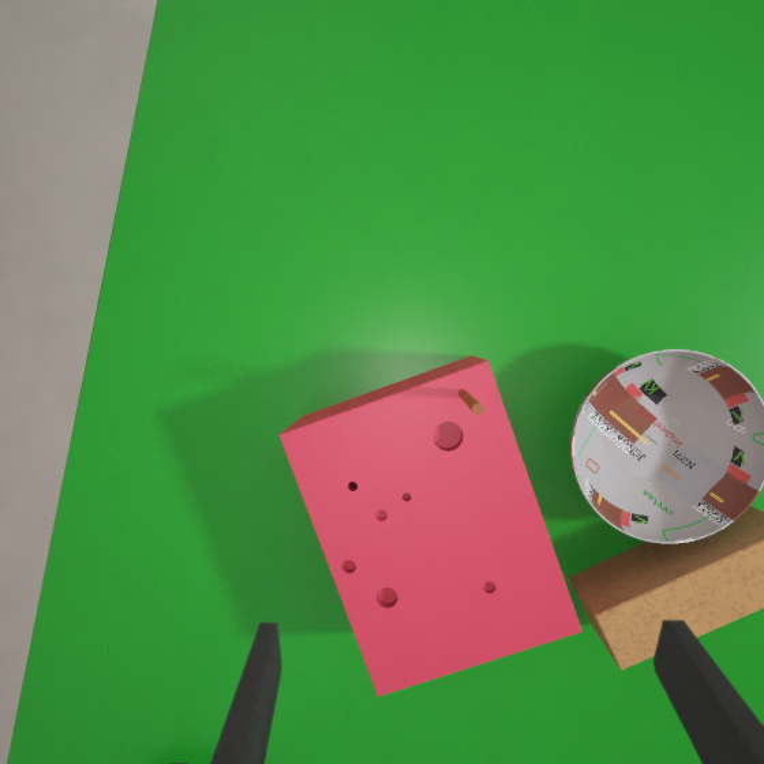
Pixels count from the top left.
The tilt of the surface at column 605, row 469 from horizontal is 34 deg.
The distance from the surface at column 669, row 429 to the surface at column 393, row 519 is 7.3 inches.
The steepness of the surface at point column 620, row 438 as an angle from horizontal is 0 deg.
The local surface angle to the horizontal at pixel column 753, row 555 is 1 deg.
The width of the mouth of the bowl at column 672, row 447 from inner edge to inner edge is 4.2 inches.
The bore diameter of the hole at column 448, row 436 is 0.6 inches.
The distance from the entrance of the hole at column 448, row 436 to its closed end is 0.3 inches.
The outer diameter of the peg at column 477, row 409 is 0.2 inches.
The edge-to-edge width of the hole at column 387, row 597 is 0.5 inches.
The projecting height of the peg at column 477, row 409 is 2.3 inches.
